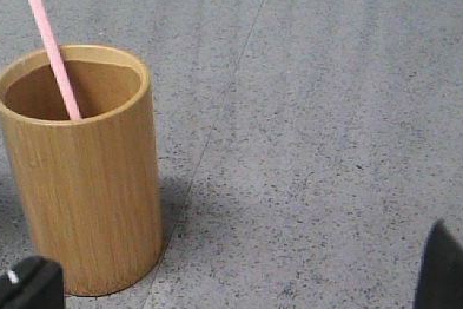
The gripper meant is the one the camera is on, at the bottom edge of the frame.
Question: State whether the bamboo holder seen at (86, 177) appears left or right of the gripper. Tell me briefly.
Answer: Looks like left.

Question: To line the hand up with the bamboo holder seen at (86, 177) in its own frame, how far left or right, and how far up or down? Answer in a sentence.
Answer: Go 76 millimetres to the left and 55 millimetres down.

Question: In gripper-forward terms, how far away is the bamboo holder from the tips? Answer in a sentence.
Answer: The bamboo holder is 175 millimetres ahead.

